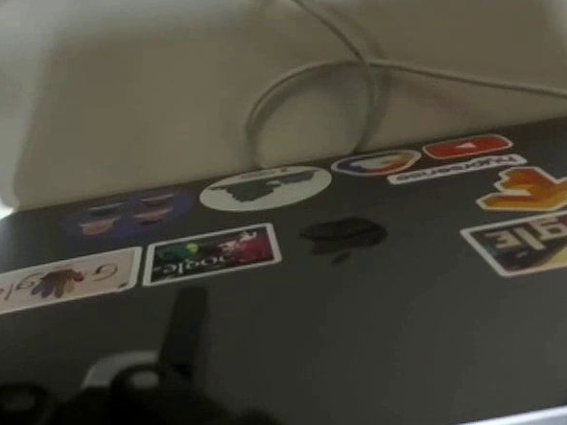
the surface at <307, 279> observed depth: 226 mm
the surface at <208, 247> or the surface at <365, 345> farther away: the surface at <208, 247>
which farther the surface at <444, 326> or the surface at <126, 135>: the surface at <126, 135>
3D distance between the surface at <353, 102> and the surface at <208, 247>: 121 mm
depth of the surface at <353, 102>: 345 mm
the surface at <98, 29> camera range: 315 mm
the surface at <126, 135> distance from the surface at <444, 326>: 202 mm
